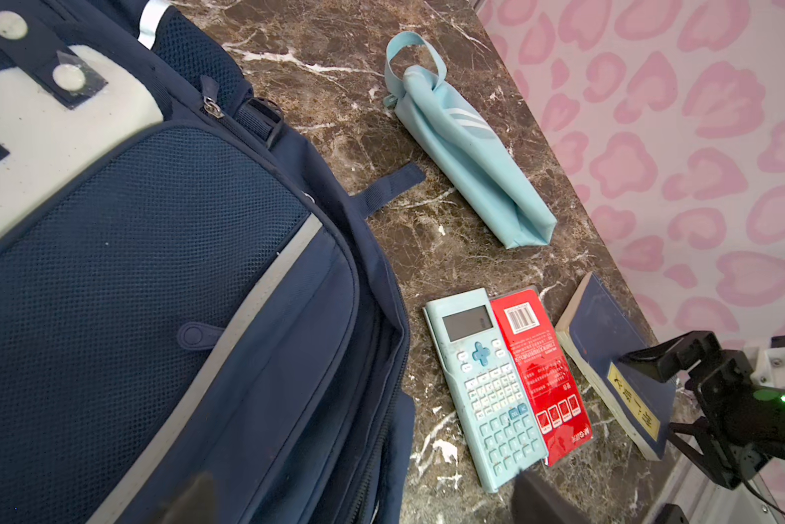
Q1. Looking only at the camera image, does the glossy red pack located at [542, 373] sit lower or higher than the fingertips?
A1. higher

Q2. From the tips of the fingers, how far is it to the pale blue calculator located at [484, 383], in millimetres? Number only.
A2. 248

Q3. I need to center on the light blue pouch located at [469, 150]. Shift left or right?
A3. right

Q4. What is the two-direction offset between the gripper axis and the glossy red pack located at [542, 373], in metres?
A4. right 0.197; down 0.138

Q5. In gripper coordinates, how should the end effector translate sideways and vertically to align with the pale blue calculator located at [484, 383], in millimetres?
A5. right 118; down 118

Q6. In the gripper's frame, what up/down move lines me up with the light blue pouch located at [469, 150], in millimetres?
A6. up 61

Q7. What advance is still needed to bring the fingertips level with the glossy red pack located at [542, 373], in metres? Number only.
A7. 0.222

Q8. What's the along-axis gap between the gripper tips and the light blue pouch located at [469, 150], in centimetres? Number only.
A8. 31.5

